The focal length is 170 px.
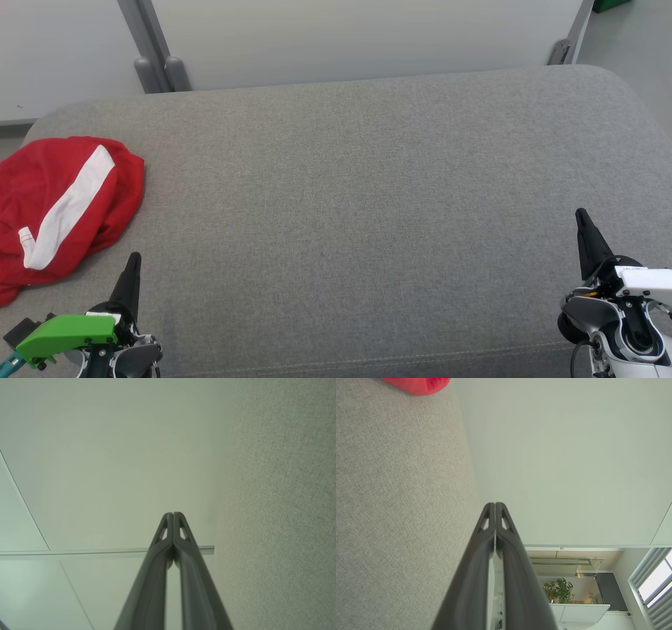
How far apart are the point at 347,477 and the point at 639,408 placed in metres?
0.82

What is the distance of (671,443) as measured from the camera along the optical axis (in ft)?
2.14

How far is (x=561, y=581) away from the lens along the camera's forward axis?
4137 mm

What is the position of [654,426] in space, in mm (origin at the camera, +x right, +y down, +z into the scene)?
(539, -276, 624)

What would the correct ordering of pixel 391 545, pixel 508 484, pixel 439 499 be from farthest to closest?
pixel 508 484 → pixel 439 499 → pixel 391 545

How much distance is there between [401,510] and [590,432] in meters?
0.70

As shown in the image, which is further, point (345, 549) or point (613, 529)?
point (613, 529)

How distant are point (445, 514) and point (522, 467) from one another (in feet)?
1.83

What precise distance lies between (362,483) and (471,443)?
0.62 m

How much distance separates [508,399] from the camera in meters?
0.60

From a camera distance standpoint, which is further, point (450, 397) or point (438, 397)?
point (450, 397)

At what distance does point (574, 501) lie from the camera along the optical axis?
841 millimetres

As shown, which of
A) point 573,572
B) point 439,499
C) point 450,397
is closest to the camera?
point 439,499

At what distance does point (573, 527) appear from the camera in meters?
0.94

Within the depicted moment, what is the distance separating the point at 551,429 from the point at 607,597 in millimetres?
3914

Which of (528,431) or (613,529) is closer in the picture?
(528,431)

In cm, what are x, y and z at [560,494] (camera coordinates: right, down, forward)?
(26.5, -4.4, 82.4)

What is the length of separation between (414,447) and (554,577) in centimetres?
450.9

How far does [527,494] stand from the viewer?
2.755 feet

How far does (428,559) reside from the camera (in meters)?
0.21

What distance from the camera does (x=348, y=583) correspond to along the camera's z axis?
0.407 ft

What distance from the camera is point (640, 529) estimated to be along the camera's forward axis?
90.5 centimetres

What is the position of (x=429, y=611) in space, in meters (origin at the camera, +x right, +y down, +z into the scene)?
(-0.101, 0.147, 0.225)
